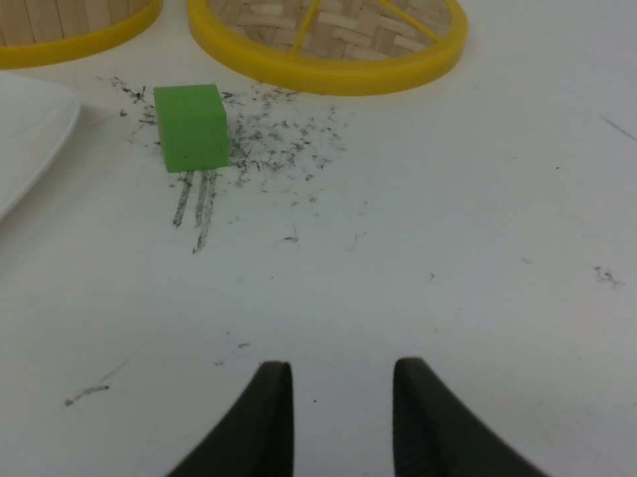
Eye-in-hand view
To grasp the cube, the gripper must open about 1.4 inches.
